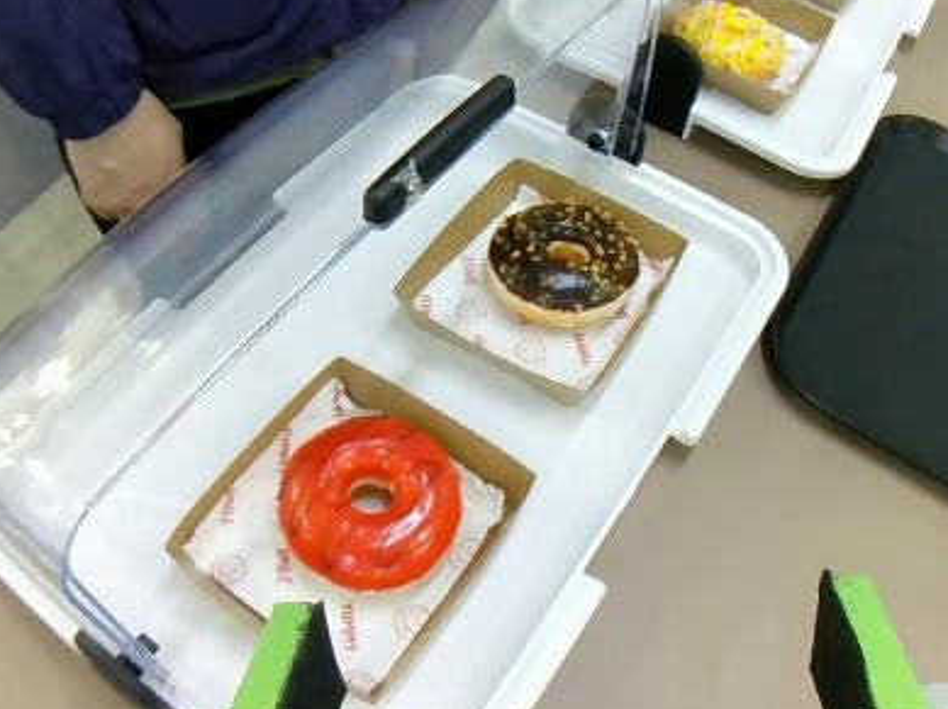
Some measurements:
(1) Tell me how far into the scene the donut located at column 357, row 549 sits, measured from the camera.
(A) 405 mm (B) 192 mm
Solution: A
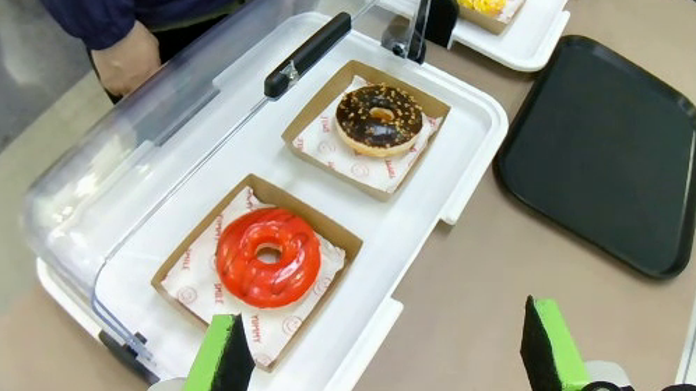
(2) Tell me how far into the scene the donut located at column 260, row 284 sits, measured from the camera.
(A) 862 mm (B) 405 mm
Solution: B
